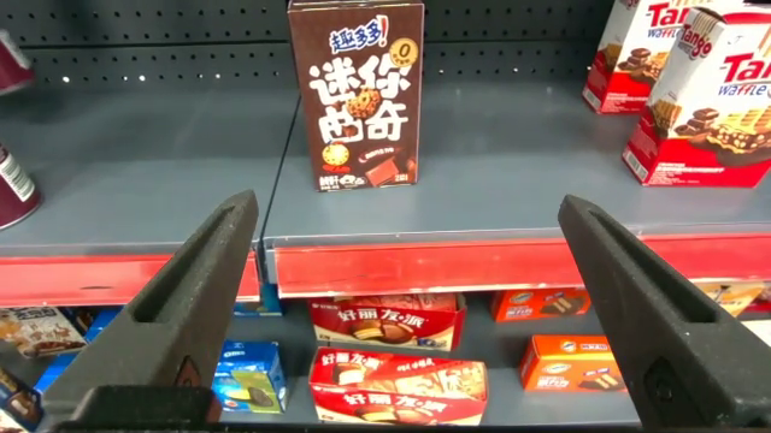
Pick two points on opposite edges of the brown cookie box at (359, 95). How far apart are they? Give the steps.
True size ≈ 8.7 cm
Edges: (301, 95), (421, 95)
Size in the image = 421 - 301 = 120 px
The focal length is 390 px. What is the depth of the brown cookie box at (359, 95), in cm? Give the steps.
Distance from the camera = focal length * true size / size in the image = 390 * 8.7 / 120 = 28.3 cm
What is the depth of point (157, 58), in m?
0.477
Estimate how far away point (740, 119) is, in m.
0.297
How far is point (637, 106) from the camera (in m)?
0.433
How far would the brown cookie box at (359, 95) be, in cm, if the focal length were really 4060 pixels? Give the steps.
Distance from the camera = focal length * true size / size in the image = 4060 * 8.7 / 120 = 294.4 cm
